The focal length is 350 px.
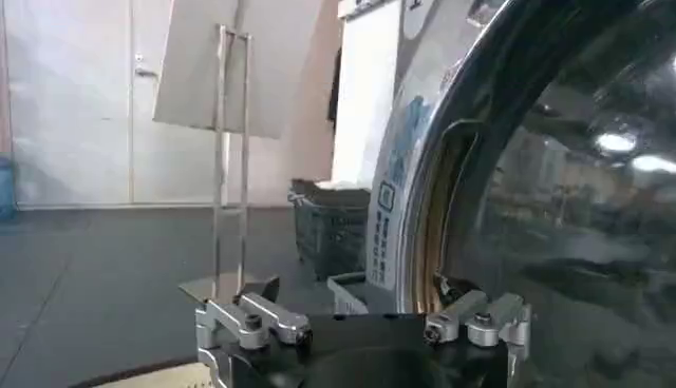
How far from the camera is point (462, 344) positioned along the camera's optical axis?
5.31 inches

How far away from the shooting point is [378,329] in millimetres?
146

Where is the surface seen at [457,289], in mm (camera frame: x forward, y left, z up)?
(173, -59, -45)

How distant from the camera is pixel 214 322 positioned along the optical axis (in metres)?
0.143

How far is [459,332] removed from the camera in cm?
13.9

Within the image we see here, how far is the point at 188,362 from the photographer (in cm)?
65.3

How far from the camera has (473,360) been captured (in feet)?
0.416

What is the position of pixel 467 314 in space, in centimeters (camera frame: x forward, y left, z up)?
(14.3, -5.3, -4.8)

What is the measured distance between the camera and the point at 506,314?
142mm

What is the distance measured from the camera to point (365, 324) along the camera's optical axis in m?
0.151

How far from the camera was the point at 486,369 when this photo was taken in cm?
12.3

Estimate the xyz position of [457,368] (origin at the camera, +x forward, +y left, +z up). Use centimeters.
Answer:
(12.2, -4.2, -6.0)
